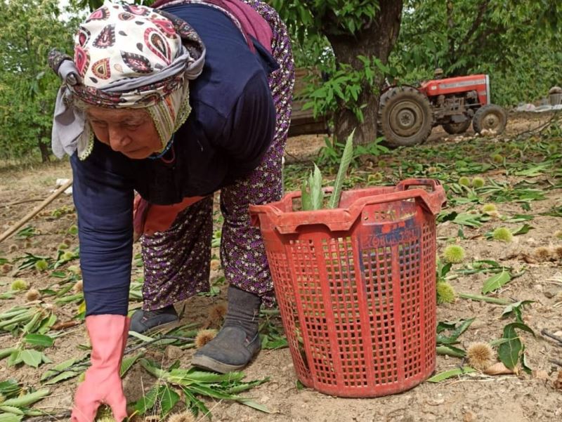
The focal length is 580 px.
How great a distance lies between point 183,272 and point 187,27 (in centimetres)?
96

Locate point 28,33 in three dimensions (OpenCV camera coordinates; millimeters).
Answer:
(-5392, -3795, 12336)

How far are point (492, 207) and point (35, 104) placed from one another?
1027cm

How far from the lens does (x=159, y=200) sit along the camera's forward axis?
5.43ft

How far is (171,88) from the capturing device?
1255mm

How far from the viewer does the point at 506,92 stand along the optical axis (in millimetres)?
13430

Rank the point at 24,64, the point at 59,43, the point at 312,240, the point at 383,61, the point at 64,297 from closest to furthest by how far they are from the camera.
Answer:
the point at 312,240, the point at 64,297, the point at 383,61, the point at 59,43, the point at 24,64

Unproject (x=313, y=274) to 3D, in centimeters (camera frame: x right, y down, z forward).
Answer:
(7, 14, 129)

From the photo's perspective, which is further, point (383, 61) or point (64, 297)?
point (383, 61)

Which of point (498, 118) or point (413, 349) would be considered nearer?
point (413, 349)

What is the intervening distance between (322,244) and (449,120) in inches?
284

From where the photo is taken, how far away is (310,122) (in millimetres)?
7160

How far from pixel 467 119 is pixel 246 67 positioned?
714 cm

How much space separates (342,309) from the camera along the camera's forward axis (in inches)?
51.0

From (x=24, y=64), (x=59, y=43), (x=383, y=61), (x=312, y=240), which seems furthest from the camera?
(x=24, y=64)

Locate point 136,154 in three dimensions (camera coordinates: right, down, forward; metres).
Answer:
(-0.34, -0.13, 1.35)

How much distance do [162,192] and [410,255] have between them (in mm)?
710

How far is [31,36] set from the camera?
495 inches

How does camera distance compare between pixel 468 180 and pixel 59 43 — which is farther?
pixel 59 43

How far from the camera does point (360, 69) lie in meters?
4.87

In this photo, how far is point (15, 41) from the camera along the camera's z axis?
1291cm

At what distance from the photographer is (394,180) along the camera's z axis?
4.09 meters

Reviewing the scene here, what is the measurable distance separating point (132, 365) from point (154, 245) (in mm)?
419
